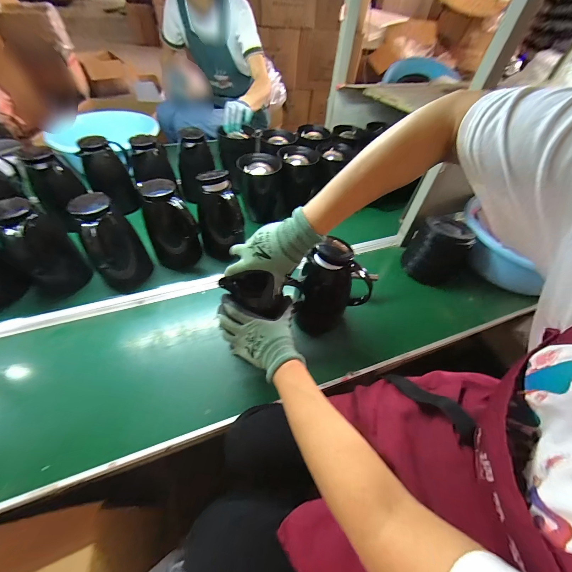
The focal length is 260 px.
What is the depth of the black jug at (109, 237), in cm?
66.3
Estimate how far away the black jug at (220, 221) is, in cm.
72.6
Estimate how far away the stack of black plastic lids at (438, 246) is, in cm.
77.1
